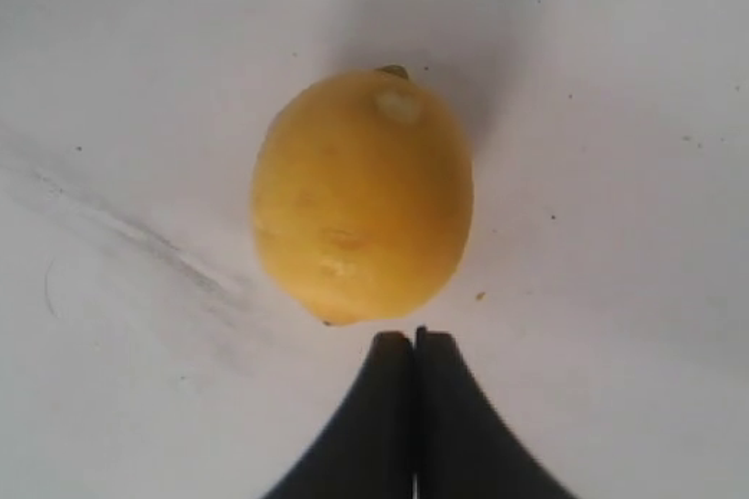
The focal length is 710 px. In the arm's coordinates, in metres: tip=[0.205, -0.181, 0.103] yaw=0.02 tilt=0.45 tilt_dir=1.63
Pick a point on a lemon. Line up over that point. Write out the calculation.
Lemon: at (364, 200)
Spot straight below the gripper: (414, 330)
Error right in the picture ≈ -0.011 m
Error up in the picture ≈ 0.034 m
Picture right, in the arm's axes = (cos(yaw), sin(yaw)) = (cos(0.02), sin(0.02)) = (1.000, 0.020)
Picture up, in the arm's axes = (-sin(yaw), cos(yaw)) = (-0.020, 1.000)
Move = error right · picture right + error up · picture up = -0.011 · (1.000, 0.020) + 0.034 · (-0.020, 1.000) = (-0.012, 0.034) m
New position = tip + move = (0.205, -0.181) + (-0.012, 0.034) = (0.193, -0.147) m
Distance to move = √((-0.012)² + 0.034²) = 0.036 m
Lined up already (within 0.02 m)? 0.036 ≥ 0.02, so no
